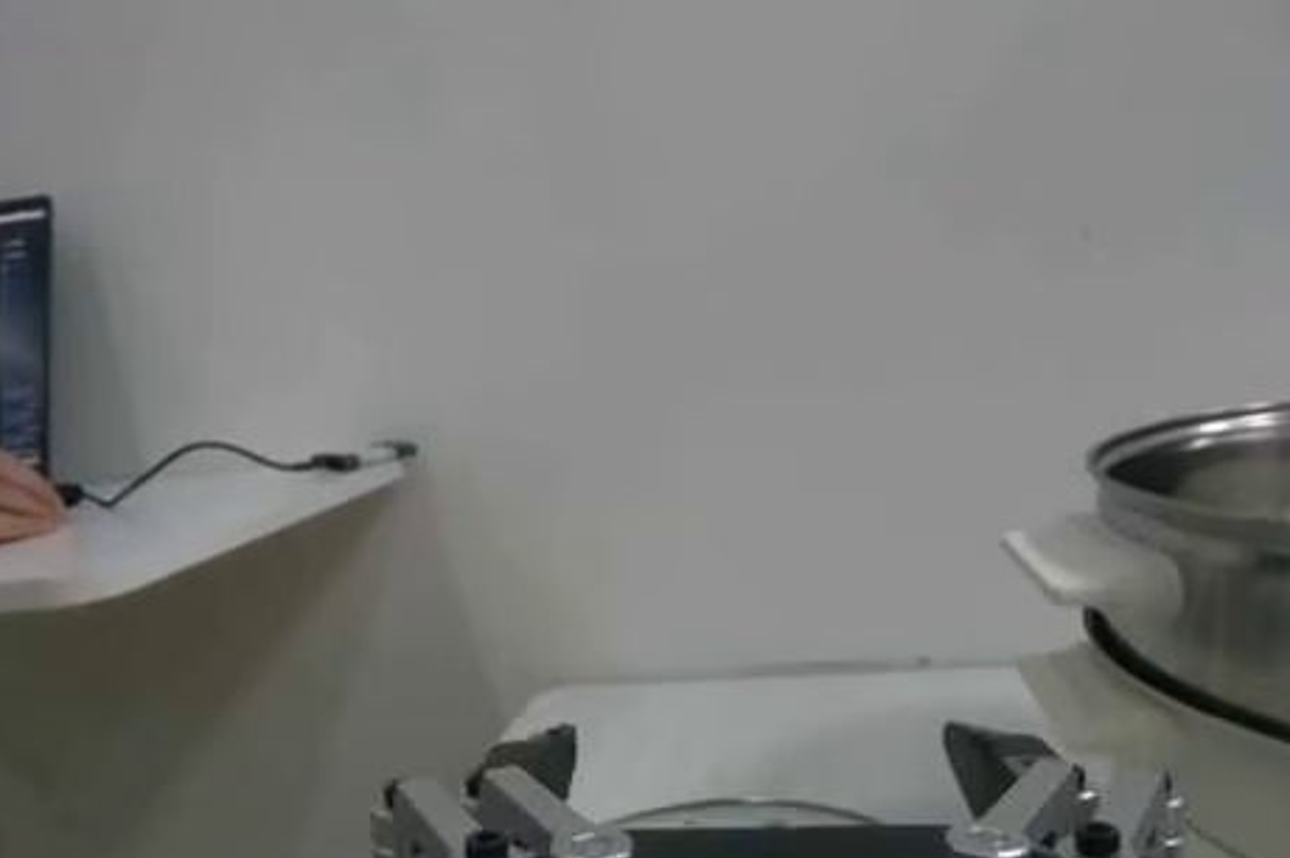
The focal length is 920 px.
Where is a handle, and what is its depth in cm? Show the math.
Location: (1095, 570)
Opposite edges: (1006, 549), (1178, 575)
Apparent size = √((1178 − 1006)² + (575 − 549)²) = 174 px
Real size ≈ 6.8 cm
Distance from the camera = focal length × real size / apparent size = 920 × 6.8 / 174 = 36.0 cm
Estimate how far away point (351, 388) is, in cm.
75.1
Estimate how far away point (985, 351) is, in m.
0.680
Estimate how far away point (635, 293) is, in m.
0.703
